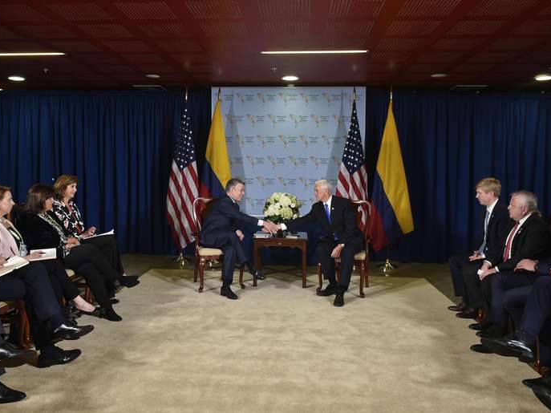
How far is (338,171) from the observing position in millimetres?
8279

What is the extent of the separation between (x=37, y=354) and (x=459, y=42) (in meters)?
4.89

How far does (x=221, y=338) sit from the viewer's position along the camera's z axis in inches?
182

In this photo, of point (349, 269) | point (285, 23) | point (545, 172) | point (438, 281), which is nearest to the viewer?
point (285, 23)

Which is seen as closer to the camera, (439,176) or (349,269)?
(349,269)

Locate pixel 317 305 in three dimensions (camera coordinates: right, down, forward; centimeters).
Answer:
(45, 108, 579)

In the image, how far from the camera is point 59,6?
4.46 metres

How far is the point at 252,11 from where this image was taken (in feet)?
15.0

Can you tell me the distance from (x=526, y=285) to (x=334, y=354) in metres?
1.67

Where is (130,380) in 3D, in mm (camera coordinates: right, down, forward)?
(-994, 1192, 3649)

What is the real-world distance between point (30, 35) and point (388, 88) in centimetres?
524

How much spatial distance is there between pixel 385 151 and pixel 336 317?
3.54 metres

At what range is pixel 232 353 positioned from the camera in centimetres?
423

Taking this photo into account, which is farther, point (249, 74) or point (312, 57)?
point (249, 74)

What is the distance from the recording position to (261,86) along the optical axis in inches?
331

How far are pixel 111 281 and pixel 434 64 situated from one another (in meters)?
4.60

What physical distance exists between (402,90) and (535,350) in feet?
18.2

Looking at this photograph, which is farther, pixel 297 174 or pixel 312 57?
pixel 297 174

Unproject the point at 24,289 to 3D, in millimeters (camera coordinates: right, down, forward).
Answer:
(-1915, 630, 4060)

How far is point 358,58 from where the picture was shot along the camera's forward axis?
249 inches

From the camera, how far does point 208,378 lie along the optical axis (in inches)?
146

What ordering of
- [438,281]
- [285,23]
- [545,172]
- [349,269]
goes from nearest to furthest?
[285,23], [349,269], [438,281], [545,172]

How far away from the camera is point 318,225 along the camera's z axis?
7781mm
